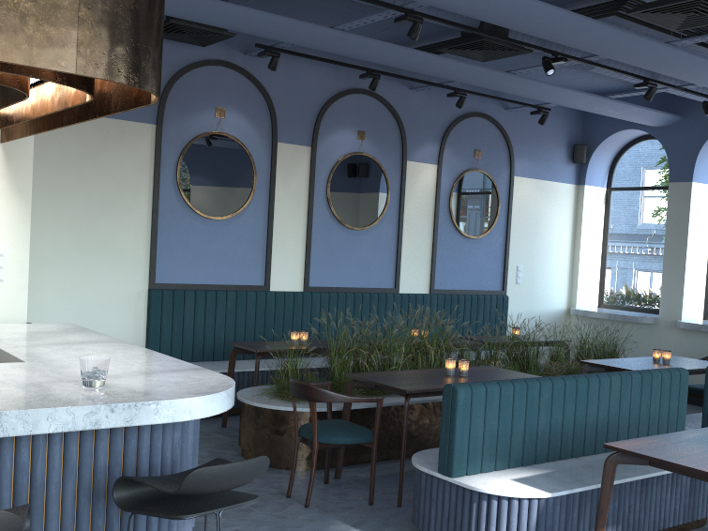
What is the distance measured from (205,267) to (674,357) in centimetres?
468

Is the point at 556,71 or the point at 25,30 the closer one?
the point at 25,30

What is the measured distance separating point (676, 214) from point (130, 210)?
256 inches

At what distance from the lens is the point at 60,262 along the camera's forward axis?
7.37m

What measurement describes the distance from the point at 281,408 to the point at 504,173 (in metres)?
5.60

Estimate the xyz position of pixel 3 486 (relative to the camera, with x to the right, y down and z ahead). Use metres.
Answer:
(-1.16, 0.73, 2.77)

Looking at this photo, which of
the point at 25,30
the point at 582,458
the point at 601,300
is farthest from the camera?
the point at 601,300

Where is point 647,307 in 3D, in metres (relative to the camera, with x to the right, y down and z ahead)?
(3.92, 0.56, 11.00)

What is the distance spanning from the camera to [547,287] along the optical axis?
36.6 ft

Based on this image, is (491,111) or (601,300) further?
(601,300)

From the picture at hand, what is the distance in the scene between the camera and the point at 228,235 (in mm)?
8308

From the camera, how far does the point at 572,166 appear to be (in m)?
11.3

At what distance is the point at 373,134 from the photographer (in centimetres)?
930

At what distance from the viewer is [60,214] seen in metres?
7.35

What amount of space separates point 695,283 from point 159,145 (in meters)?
6.60

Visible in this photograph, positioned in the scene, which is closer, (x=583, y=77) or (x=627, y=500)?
(x=627, y=500)

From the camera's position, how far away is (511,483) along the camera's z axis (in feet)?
14.4

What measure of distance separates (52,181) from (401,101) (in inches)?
158

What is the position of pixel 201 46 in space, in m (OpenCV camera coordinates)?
(-1.40, -2.01, 7.74)

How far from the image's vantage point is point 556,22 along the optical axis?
6.21 metres

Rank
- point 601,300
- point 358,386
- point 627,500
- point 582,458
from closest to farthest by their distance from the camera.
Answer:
1. point 627,500
2. point 582,458
3. point 358,386
4. point 601,300

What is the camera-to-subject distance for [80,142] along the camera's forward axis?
24.3 feet

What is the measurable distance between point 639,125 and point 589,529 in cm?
735
